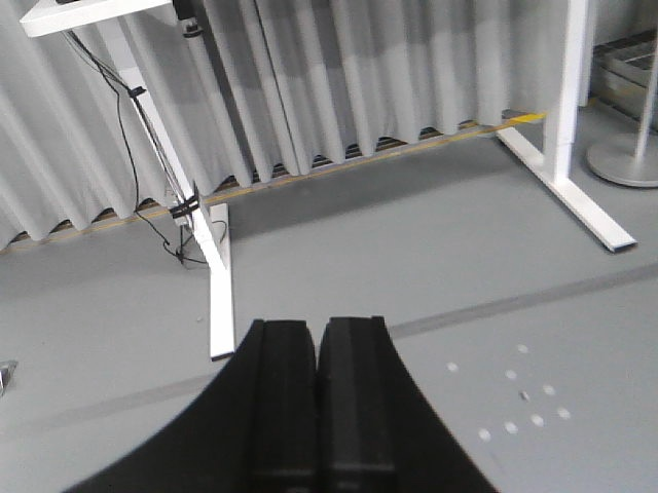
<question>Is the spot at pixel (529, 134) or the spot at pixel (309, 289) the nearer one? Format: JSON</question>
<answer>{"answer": "spot at pixel (309, 289)"}</answer>
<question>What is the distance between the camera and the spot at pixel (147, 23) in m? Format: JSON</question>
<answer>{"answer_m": 1.52}</answer>
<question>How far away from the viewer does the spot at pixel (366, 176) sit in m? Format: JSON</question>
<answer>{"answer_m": 1.81}</answer>
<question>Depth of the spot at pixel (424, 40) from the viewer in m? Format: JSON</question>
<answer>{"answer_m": 1.69}</answer>
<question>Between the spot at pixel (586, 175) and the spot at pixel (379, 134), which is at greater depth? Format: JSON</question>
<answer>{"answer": "spot at pixel (379, 134)"}</answer>
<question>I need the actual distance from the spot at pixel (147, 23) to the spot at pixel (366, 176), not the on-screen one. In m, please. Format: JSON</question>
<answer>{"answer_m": 0.86}</answer>
